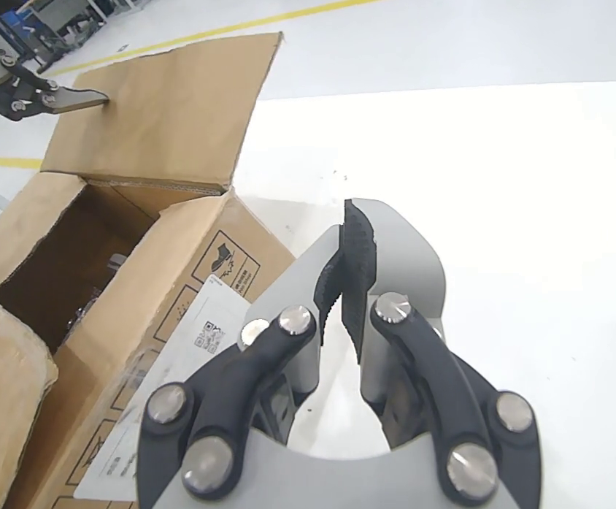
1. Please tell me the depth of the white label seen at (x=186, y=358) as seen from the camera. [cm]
22
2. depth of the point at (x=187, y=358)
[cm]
22
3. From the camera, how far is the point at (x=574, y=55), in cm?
111
